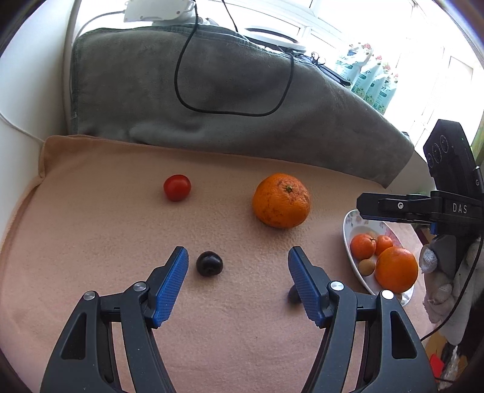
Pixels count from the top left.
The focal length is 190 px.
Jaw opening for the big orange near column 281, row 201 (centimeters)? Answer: 6.9 cm.
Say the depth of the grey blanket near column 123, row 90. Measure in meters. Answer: 0.195 m.
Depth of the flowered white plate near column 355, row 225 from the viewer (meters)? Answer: 0.255 m.
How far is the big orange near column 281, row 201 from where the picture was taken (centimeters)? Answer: 20.1 cm.
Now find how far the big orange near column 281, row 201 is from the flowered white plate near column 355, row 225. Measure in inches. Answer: 6.2 in.
